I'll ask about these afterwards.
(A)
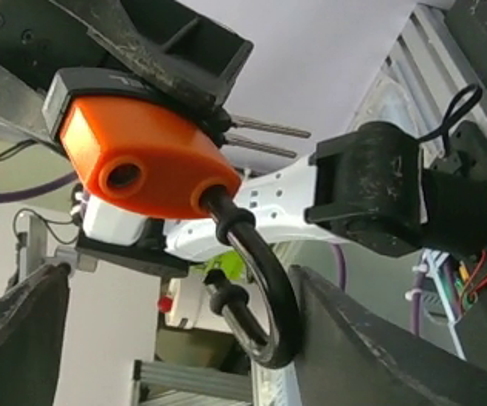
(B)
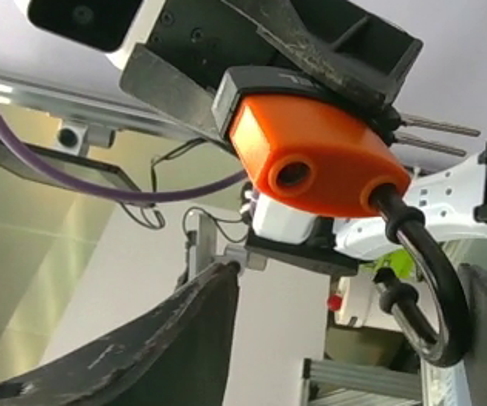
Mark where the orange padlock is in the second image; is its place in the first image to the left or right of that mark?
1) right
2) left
2

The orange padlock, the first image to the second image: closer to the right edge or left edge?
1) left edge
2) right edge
2

